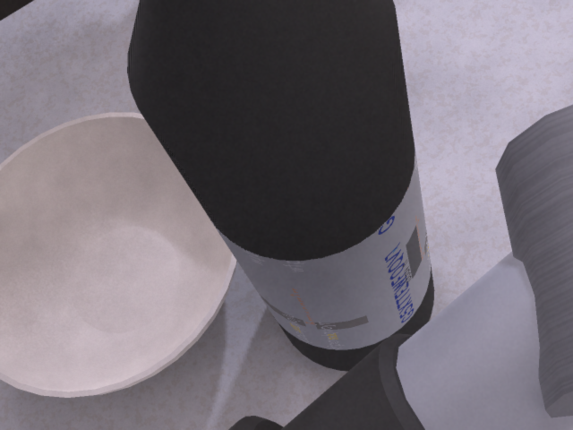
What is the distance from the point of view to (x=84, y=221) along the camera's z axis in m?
0.53

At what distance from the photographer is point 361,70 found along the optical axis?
253 millimetres

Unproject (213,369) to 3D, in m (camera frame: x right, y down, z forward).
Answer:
(-0.040, 0.085, 0.479)

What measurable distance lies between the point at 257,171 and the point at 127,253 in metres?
0.27

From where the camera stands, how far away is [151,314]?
1.627 ft

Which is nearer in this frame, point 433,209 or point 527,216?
point 527,216

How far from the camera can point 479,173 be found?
19.59 inches

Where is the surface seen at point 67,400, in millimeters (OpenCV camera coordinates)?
(-123, 104, 488)

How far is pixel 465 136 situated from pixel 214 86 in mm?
293

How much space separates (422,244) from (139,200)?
204 millimetres

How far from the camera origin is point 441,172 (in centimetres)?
50.3

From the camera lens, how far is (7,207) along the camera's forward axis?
0.51m

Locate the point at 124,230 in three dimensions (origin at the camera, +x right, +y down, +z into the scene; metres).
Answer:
(-0.097, 0.009, 0.524)

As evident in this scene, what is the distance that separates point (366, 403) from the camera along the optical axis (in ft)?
0.83

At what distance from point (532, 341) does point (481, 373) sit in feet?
0.06

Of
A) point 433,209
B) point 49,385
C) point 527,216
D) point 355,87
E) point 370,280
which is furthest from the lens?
point 433,209

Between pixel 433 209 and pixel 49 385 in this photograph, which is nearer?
pixel 49 385

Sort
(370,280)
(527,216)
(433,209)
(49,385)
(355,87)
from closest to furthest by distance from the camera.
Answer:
1. (527,216)
2. (355,87)
3. (370,280)
4. (49,385)
5. (433,209)

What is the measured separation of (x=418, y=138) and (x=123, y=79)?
0.664 feet

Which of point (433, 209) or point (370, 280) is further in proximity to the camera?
point (433, 209)

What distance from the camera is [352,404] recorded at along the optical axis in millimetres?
257

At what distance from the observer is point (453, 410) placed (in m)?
0.24

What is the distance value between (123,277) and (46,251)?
51 mm
